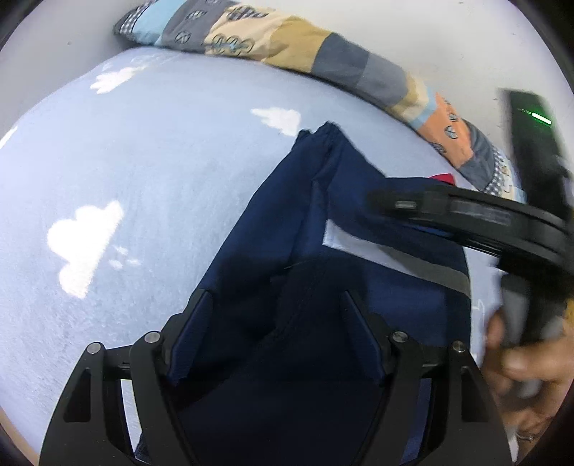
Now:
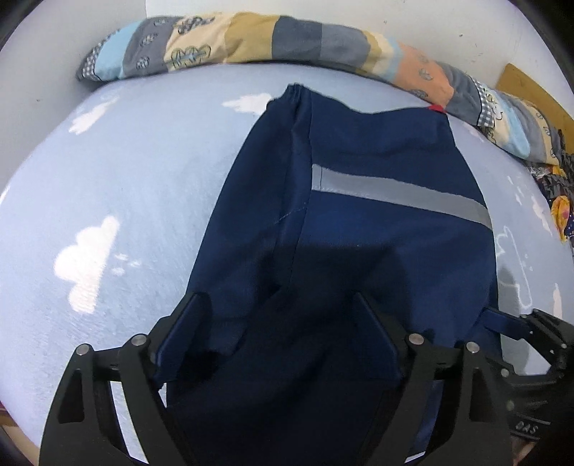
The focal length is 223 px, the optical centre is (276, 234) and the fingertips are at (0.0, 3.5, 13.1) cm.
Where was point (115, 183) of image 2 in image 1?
[127, 166]
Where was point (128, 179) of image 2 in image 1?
[141, 165]
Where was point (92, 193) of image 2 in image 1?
[101, 168]
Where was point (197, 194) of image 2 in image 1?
[209, 207]
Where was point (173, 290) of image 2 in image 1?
[169, 299]
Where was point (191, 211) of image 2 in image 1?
[200, 223]
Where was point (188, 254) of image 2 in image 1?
[191, 267]
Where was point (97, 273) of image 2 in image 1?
[93, 260]
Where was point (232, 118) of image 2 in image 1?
[258, 131]
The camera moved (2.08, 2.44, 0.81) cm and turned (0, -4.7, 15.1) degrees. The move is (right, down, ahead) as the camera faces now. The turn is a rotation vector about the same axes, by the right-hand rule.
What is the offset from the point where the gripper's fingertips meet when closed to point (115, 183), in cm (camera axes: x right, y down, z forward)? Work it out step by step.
Same point in image 1: (127, 166)
Lens distortion: too large to triangulate
Estimated depth: about 19.0 cm
Right of the camera: about -17.4 cm
Down from the camera: about -5.5 cm
Offset = (right, down, depth) - fingertips = (-17.4, -5.5, 19.0) - (0.0, 3.5, 13.1) = (-17.4, -9.0, 5.9) cm
Between the fingers? no
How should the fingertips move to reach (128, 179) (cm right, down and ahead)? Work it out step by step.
Same point in image 1: (141, 165)
Lens distortion: too large to triangulate
Estimated depth: about 19.2 cm
Right of the camera: about -15.6 cm
Down from the camera: about -5.9 cm
Offset = (right, down, depth) - fingertips = (-15.6, -5.9, 19.2) - (0.0, 3.5, 13.1) = (-15.6, -9.4, 6.1) cm
Between the fingers? no
